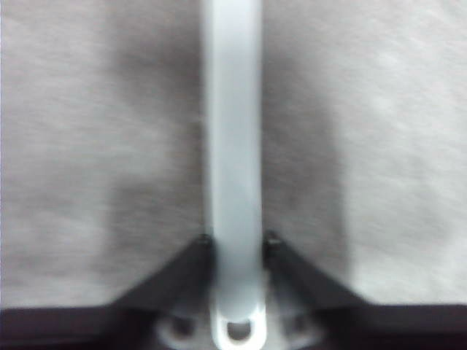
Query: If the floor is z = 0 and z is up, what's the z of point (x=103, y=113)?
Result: 0 millimeters
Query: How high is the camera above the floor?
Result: 137 millimeters
